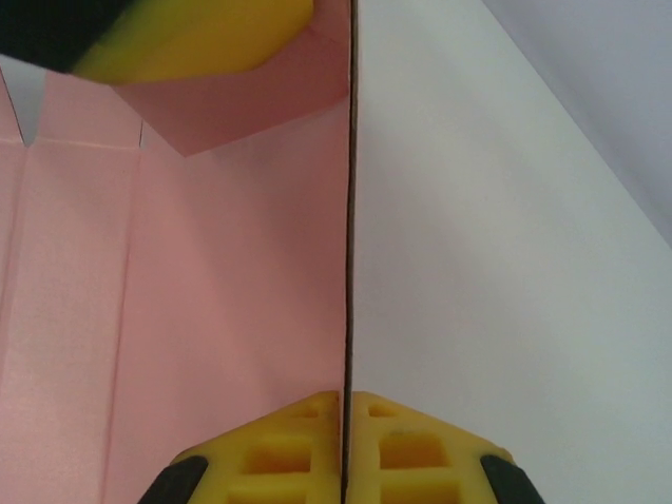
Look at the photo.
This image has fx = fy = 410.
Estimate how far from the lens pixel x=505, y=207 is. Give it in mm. 309mm.
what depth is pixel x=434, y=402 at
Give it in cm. 23.1cm.
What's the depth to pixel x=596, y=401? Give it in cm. 28.0cm.
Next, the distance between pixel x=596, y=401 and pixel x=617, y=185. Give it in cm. 21.2cm.
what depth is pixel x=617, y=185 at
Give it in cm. 38.1cm.
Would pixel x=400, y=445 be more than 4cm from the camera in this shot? Yes.
